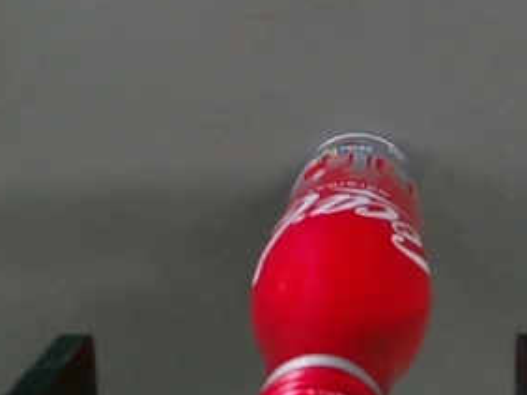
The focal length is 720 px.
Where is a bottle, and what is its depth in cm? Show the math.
Location: (341, 281)
Edge pixels: (255, 333), (421, 340)
Span in the image = √((421 - 255)² + (340 - 333)²) = 166 px
Physical span ≈ 4.0 cm
Distance = focal length · physical span / span in the image = 720 · 4.0 / 166 = 17.3 cm
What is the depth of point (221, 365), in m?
0.321
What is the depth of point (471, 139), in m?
0.301
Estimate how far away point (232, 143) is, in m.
0.305
